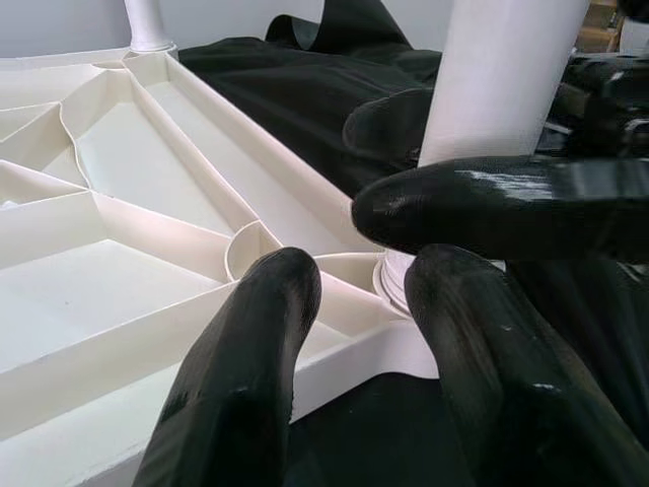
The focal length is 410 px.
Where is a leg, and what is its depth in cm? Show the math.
Pixel: (497, 71)
Edges: (441, 69), (554, 95)
Apparent size = √((554 - 441)² + (95 - 69)²) = 116 px
Actual size ≈ 2.7 cm
Depth = focal length · actual size / apparent size = 410 · 2.7 / 116 = 9.5 cm
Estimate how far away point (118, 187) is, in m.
0.226
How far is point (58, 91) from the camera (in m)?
0.300
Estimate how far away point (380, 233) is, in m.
0.102
